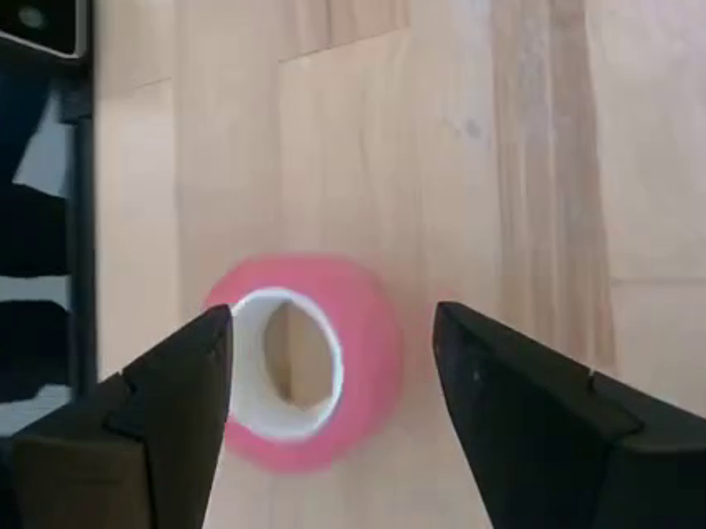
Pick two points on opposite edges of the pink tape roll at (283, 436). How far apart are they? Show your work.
Actual size ≈ 5.8 cm
Edge pixels: (294, 256), (323, 466)
Size in the image = √((323 - 294)² + (466 - 256)²) = 212 px
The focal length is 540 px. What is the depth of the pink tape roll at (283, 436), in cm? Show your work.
Distance = focal length · actual size / size in the image = 540 · 5.8 / 212 = 14.8 cm
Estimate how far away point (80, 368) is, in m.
0.23
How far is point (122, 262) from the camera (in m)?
0.22
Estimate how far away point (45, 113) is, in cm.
25.1
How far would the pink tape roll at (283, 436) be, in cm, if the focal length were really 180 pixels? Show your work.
Distance = focal length · actual size / size in the image = 180 · 5.8 / 212 = 4.9 cm
